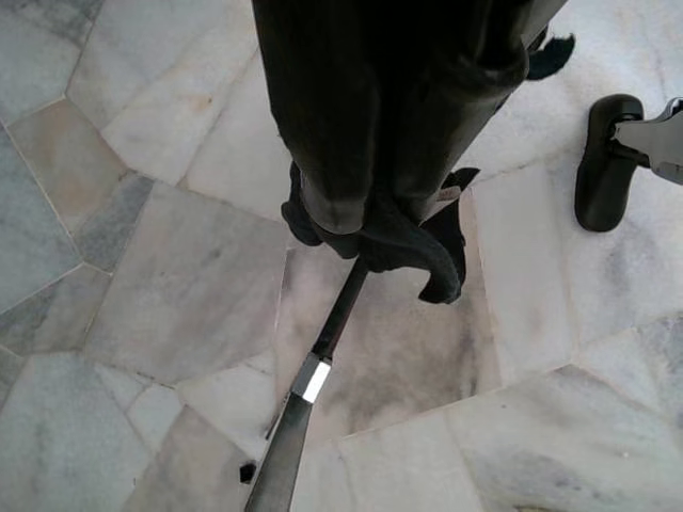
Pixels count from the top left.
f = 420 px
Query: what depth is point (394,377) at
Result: 62.5 cm
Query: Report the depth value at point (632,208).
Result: 58.8 cm
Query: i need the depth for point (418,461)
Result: 63.0 cm
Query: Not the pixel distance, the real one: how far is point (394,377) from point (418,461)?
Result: 13.3 cm
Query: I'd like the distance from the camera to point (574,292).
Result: 60.1 cm
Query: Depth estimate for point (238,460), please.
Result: 64.5 cm
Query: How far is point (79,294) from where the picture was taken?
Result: 64.7 cm
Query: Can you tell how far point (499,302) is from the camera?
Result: 60.9 cm
